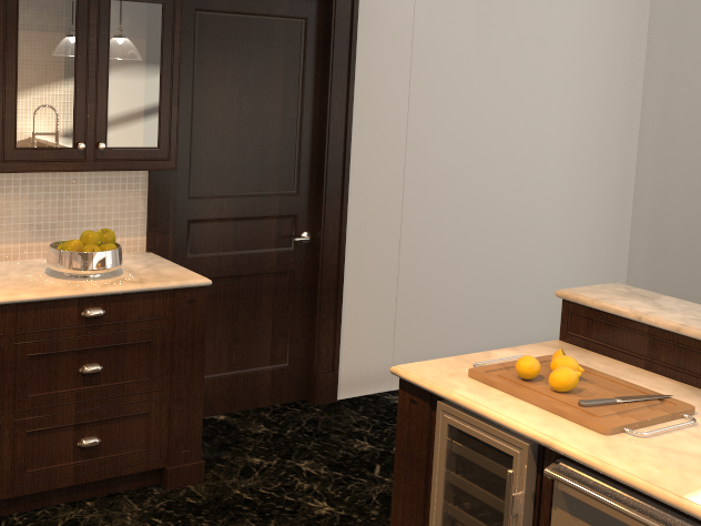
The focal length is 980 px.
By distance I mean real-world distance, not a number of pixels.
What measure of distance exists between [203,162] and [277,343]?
110 cm

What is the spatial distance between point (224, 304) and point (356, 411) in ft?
3.08

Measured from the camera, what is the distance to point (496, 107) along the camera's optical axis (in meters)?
5.79

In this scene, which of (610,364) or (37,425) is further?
(37,425)

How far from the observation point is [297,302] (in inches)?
210

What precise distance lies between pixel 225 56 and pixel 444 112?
55.1 inches

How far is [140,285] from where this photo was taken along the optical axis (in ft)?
13.2

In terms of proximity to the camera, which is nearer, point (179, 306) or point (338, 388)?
point (179, 306)

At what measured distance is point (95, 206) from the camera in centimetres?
447

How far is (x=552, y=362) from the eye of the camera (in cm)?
303

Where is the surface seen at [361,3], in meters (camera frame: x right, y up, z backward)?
(0.06, 1.37, -5.10)

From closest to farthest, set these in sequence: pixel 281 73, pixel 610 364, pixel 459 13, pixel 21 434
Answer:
pixel 610 364 → pixel 21 434 → pixel 281 73 → pixel 459 13

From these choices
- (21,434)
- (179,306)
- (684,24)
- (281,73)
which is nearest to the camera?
(21,434)

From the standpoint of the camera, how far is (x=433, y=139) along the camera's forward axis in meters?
5.56

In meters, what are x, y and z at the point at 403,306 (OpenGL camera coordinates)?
(0.30, -0.25, -5.67)

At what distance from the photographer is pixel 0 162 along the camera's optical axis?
389 centimetres

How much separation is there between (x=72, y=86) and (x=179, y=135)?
0.81 meters

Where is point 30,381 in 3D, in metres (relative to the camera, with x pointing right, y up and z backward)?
(-1.25, -0.46, -3.84)

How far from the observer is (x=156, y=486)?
14.1ft

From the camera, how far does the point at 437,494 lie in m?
3.02

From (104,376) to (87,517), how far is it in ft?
1.81

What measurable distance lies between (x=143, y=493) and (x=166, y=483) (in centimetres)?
10

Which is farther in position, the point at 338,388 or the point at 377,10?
the point at 338,388
